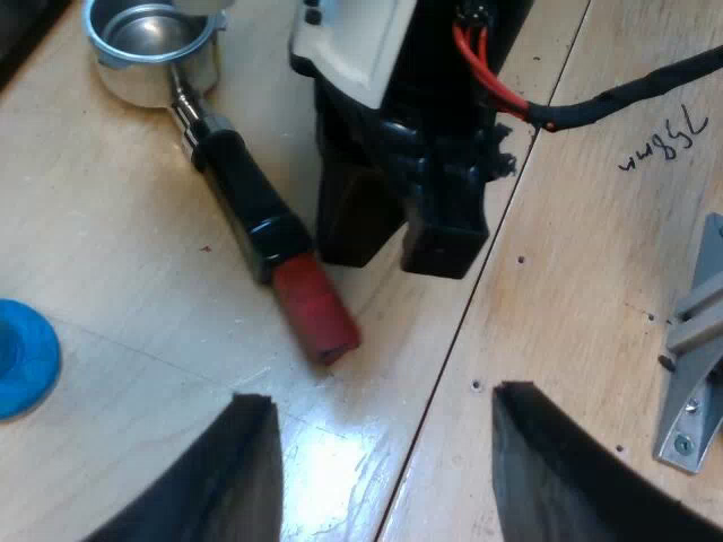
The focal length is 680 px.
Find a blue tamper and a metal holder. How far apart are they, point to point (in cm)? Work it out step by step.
Blue tamper: at (20, 356), depth ≈ 27.2 cm
Metal holder: at (226, 169), depth ≈ 31.2 cm
Offset across the image ≈ 10.8 cm
Depth offset = 31.2 - 27.2 = 4.0 cm
Straight-line distance = √(offset across the image² + depth offset²) = √(10.8² + 4.0²) = 11.5 cm
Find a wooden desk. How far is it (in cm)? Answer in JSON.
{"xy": [102, 237], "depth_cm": 31.6}
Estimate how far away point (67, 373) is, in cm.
29.1
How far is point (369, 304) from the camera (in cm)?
32.4
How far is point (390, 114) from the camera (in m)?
0.198
